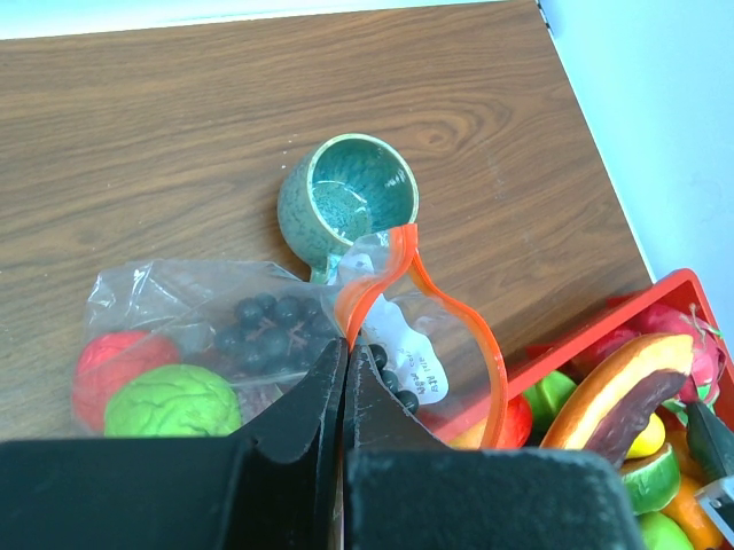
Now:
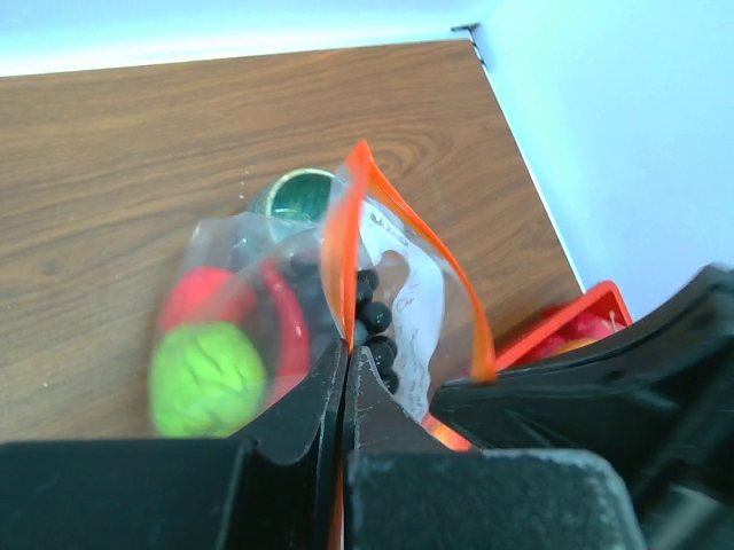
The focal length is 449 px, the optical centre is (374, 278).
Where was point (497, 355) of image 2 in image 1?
[554, 347]
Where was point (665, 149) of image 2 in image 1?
out of view
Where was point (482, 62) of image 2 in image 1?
[547, 25]
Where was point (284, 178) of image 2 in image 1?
[328, 143]
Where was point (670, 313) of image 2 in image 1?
moved
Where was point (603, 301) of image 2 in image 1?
[680, 292]
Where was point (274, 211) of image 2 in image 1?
[317, 181]
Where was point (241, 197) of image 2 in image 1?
[283, 167]
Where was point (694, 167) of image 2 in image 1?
out of view
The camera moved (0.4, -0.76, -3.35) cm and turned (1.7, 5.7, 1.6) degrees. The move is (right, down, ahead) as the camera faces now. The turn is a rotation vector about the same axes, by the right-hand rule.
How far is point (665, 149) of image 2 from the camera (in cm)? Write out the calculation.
Match in image 1: out of view, so can't triangulate
Depth by eye ≈ 56.5 cm
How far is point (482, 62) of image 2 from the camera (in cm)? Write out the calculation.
Match in image 1: (547, 25)
Lens distortion: small
With the camera's turn undone = (547, 25) rotated by (-1.7, -5.7, -1.6) degrees = (489, 46)
Parallax in y = 46 - 62 = -16 px
Pixels from centre = 46 - 278 = -232 px
Depth = (focal length · move down - pixels from centre · move ahead) / parallax = (449 · (-0.76) - (-232) · (-3.35)) / (-16) = (-341.24 - 777.2) / (-16) = -1118.44 / (-16) = 69.9 cm
